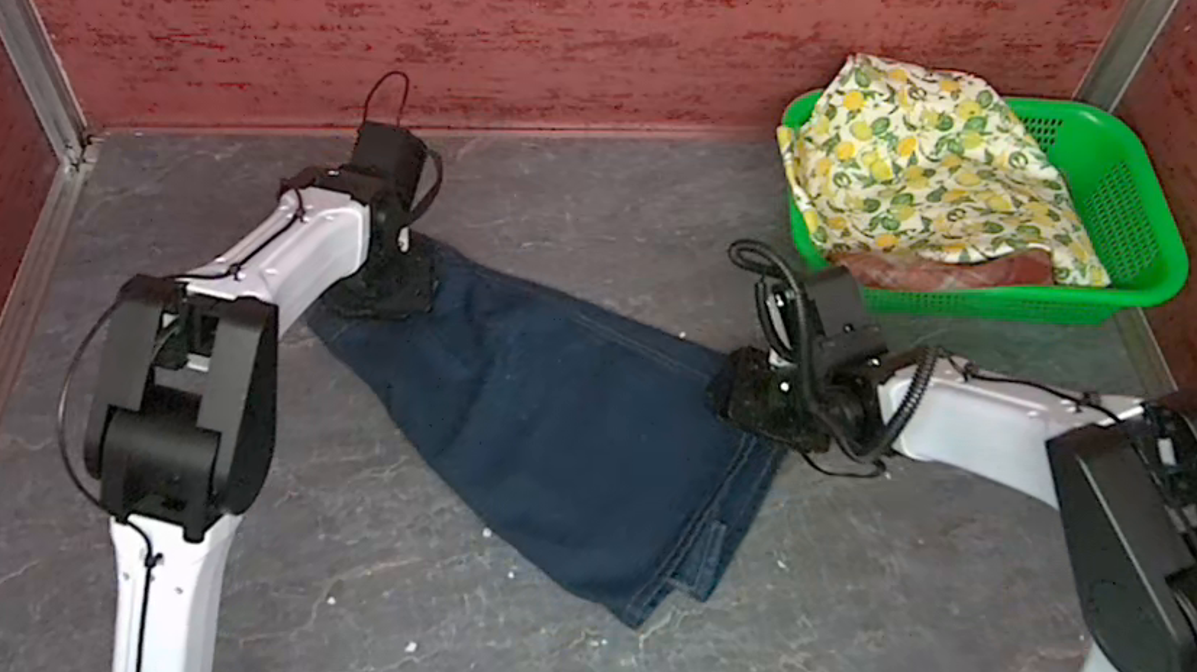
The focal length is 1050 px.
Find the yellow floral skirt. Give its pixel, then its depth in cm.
(902, 162), 114.8 cm
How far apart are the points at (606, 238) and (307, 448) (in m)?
0.39
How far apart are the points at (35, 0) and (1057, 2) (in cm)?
110.2
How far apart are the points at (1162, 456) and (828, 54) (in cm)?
70.5
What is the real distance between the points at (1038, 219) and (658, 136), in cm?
42.7
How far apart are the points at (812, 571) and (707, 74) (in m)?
0.56
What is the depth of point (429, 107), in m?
1.26
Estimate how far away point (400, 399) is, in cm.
97.6
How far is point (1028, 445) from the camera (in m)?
0.59
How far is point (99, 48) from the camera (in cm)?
118.5
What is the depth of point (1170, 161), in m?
1.11
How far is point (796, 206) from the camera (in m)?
1.04
